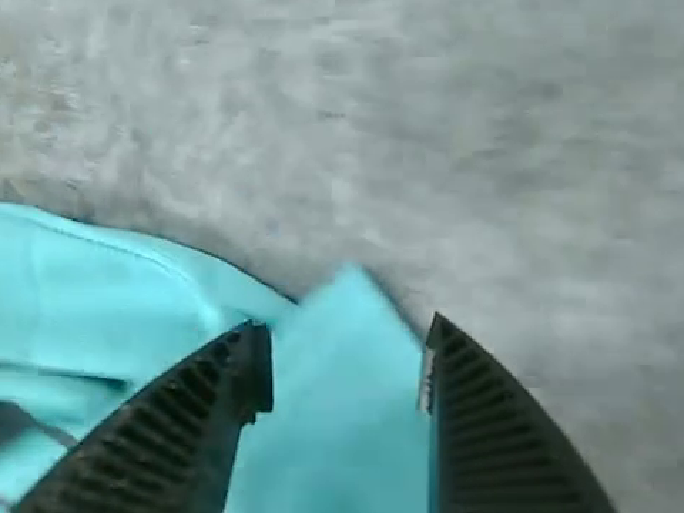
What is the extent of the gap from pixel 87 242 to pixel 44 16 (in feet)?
0.180

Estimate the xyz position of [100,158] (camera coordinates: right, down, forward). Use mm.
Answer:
(-60, -24, 159)

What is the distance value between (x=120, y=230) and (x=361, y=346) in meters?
0.069

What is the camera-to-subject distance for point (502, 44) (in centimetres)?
15.1

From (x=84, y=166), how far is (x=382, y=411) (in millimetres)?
99

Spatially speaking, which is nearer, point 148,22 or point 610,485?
point 148,22

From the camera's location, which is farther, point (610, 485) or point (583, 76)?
point (610, 485)

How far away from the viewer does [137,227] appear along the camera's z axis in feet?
0.535

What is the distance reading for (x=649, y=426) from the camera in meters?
0.177

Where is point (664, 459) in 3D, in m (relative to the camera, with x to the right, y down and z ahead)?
(0.086, 0.054, 0.180)

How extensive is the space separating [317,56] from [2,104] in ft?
0.257

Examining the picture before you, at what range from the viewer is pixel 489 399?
106 mm

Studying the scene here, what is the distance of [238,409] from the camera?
0.118 metres

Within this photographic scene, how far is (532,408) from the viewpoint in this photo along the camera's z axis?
4.07 inches

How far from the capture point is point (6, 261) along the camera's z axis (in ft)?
0.530

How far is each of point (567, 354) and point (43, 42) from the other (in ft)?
0.497

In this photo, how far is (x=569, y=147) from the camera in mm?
157

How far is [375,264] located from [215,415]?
0.071m

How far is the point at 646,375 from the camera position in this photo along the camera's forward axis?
173mm

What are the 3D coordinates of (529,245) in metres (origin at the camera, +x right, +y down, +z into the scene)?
(0.046, -0.003, 0.164)
